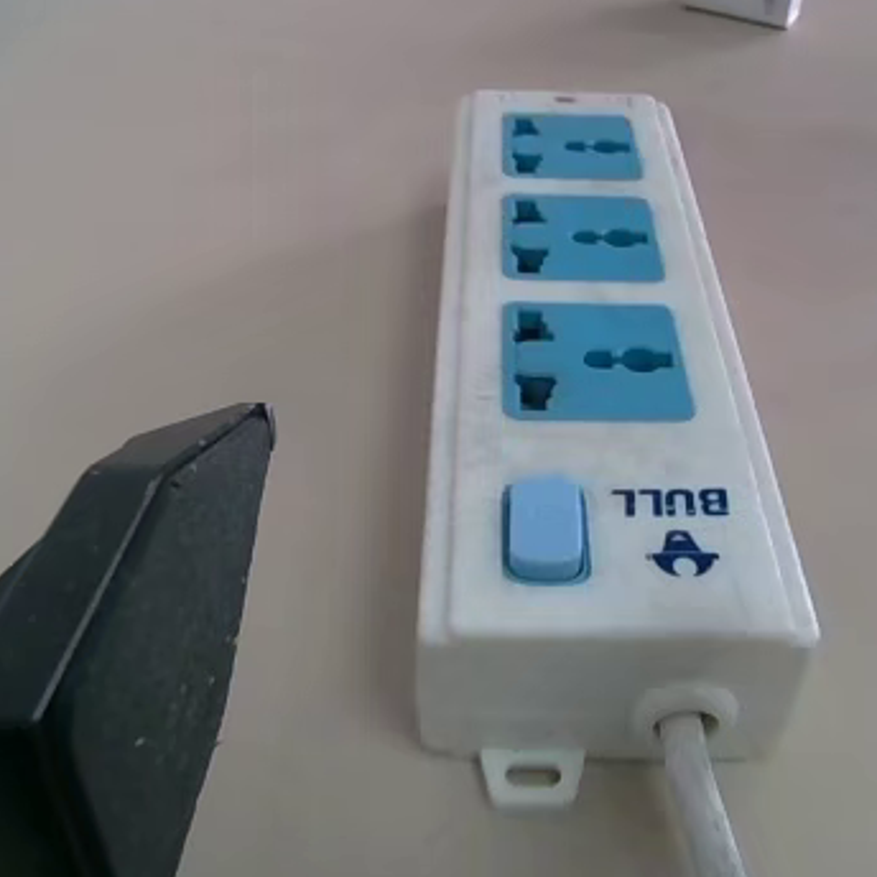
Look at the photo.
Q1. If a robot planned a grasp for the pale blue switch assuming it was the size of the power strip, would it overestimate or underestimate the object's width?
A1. Overestimate.

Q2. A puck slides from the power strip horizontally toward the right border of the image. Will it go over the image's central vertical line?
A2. No.

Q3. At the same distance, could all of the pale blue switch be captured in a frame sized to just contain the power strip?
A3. Yes.

